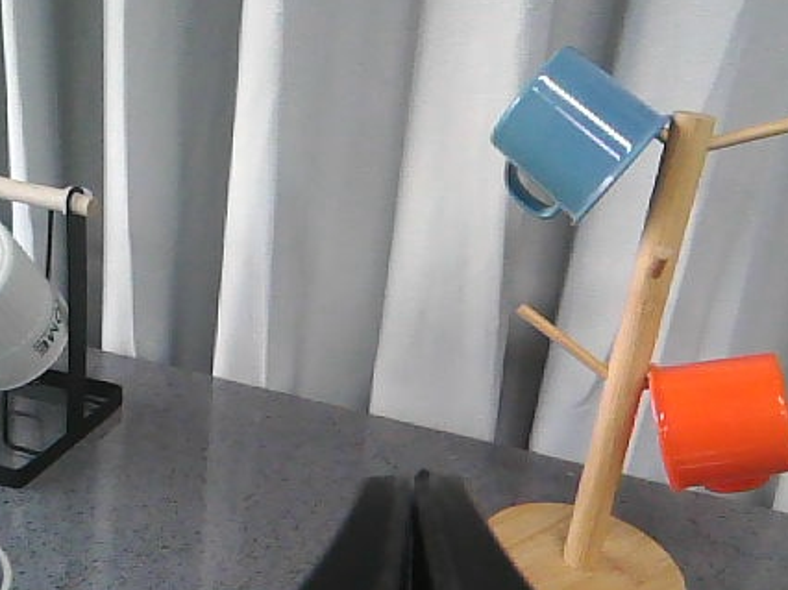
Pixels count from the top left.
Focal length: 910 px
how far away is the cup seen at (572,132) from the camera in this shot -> Roughly 473 millimeters
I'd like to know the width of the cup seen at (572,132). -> Roughly 85 millimeters
